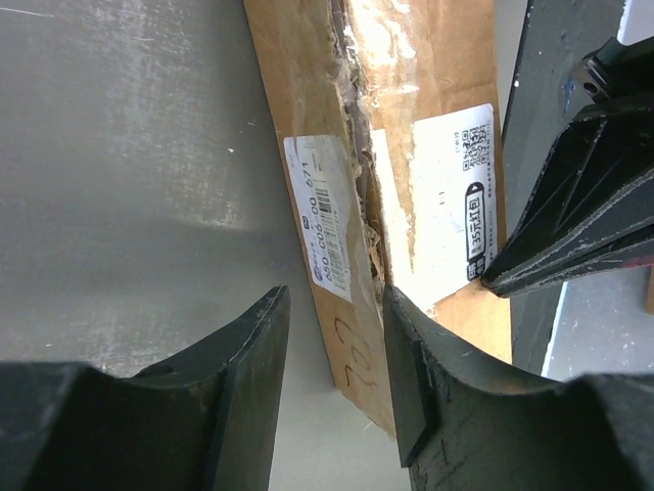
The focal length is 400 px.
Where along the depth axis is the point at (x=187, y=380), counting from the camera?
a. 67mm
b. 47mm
a
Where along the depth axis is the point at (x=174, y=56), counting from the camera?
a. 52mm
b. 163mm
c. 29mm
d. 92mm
b
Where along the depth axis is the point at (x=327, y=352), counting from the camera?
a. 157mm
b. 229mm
b
